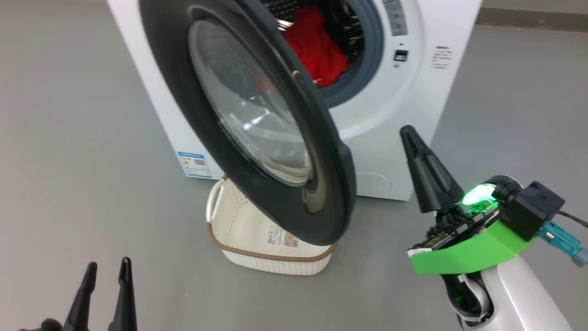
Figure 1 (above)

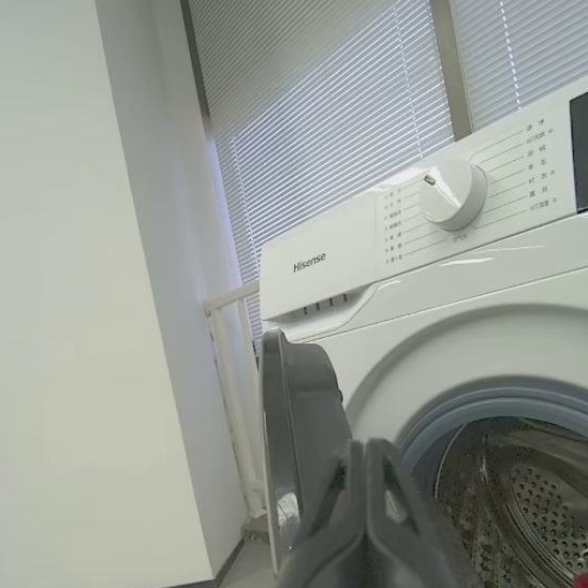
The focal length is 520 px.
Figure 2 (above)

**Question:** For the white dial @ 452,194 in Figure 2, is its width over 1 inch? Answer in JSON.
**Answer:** {"answer": true}

